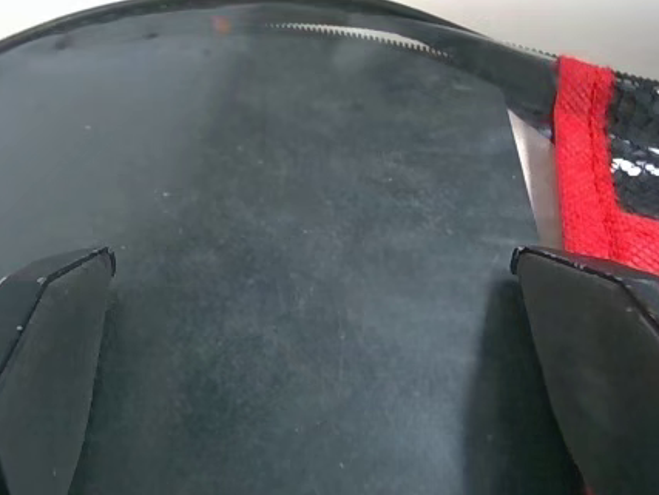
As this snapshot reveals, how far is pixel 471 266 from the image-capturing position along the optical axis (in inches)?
4.44

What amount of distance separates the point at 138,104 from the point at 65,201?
30mm

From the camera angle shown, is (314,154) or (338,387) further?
(314,154)

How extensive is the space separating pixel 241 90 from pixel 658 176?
0.289 feet

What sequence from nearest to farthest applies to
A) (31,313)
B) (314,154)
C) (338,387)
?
(31,313) → (338,387) → (314,154)

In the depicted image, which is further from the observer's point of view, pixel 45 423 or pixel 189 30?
pixel 189 30

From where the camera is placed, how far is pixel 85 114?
13.0 centimetres

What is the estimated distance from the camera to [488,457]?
0.093m

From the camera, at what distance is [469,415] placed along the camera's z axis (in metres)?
0.096

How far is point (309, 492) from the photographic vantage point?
3.48 inches

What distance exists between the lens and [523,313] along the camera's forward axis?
0.108 metres

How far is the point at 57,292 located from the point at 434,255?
0.066 meters

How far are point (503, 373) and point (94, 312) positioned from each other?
6.5 cm

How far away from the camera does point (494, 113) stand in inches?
5.33

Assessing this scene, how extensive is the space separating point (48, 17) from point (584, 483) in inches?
7.49

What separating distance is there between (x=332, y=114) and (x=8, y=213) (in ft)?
0.233

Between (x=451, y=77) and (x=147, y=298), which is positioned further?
(x=451, y=77)

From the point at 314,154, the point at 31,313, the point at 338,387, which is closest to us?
the point at 31,313

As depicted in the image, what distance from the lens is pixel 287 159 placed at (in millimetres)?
126

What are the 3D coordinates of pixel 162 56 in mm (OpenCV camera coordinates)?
(-41, -47, 142)

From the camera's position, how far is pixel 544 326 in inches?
3.83

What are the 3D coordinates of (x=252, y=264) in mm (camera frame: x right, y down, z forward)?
(-14, 3, 110)

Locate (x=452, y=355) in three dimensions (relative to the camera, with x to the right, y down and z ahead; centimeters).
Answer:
(2.0, 1.7, 10.2)
